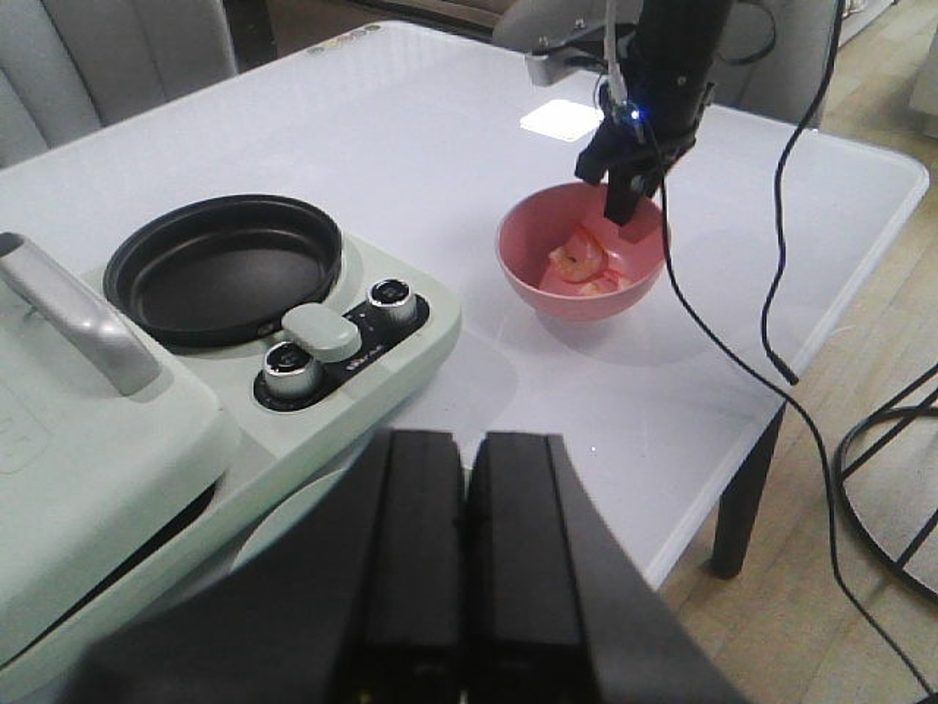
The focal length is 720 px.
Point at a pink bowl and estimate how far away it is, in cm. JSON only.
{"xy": [538, 226], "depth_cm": 59.3}
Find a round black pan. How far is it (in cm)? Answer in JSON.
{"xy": [210, 275], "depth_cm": 55.2}
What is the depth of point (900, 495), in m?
1.391
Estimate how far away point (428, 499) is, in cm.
9.5
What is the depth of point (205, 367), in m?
0.466
